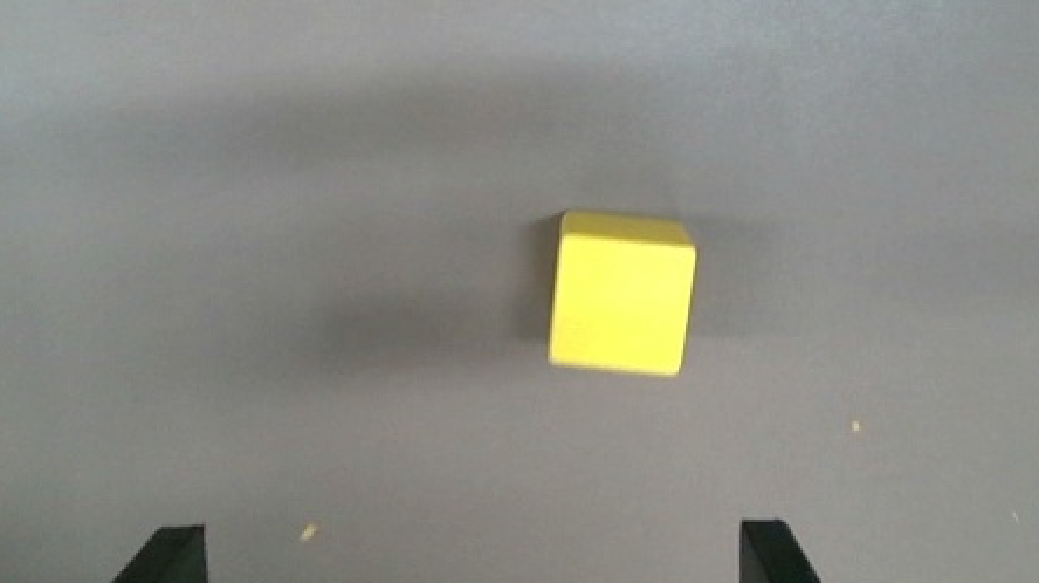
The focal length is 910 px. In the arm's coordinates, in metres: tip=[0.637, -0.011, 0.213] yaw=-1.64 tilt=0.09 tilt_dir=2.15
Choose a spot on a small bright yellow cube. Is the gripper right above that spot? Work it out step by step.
Small bright yellow cube: pixel (625, 275)
Spot straight below the gripper: (540, 264)
Offset right in the picture ≈ 0.034 m
Offset up in the picture ≈ 0.007 m
Picture right, in the arm's axes = (cos(yaw), sin(yaw)) = (cos(-1.64), sin(-1.64)) = (-0.069, -0.998)
Picture up, in the arm's axes = (-sin(yaw), cos(yaw)) = (0.998, -0.069)
Move = offset right · picture right + offset up · picture up = 0.034 · (-0.069, -0.998) + 0.007 · (0.998, -0.069) = (0.005, -0.034) m
Goal = tip + move = (0.637, -0.011) + (0.005, -0.034) = (0.642, -0.045) m
Distance to move = √(0.005² + (-0.034)²) = 0.034 m
Lined up (within 0.02 m)? 0.034 ≥ 0.02, so no
